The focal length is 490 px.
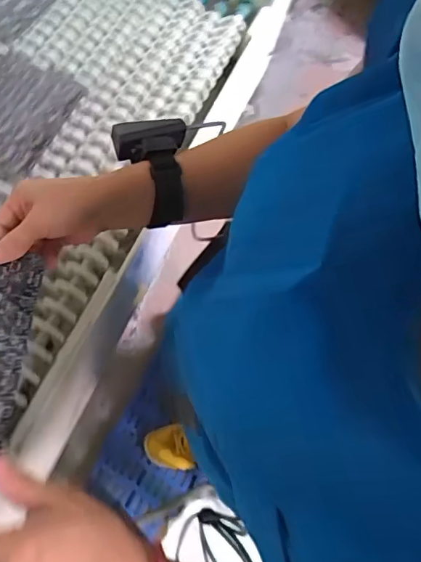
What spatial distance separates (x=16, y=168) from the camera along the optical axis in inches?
22.45

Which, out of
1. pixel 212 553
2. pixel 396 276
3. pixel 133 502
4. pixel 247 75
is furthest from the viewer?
pixel 133 502

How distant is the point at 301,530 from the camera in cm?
25.6

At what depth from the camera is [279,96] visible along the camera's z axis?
184.0 cm

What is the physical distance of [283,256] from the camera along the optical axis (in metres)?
0.262

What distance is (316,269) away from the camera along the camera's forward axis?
0.239 metres

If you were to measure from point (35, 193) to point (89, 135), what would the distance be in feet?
0.789

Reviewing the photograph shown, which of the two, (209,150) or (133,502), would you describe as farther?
(133,502)

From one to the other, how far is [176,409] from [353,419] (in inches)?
52.03

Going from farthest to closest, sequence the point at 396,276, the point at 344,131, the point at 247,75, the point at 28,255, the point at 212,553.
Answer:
the point at 247,75 → the point at 212,553 → the point at 28,255 → the point at 344,131 → the point at 396,276

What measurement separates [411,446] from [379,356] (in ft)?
0.112

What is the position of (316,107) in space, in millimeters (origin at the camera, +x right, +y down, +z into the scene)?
(63, -106, 291)

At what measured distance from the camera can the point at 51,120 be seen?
59.7 centimetres

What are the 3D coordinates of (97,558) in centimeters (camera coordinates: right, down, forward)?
(-7.3, 16.9, 33.0)

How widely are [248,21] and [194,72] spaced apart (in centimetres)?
15.1

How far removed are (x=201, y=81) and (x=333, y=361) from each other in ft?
1.821

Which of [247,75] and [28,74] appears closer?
[28,74]

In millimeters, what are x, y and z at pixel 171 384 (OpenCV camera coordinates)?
(-125, 294, 1519)

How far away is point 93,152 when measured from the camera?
0.600 meters

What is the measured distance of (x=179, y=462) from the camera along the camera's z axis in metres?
1.357

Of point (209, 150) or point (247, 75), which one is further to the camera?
point (247, 75)

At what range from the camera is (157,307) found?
1.461m

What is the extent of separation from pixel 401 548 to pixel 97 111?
0.572m
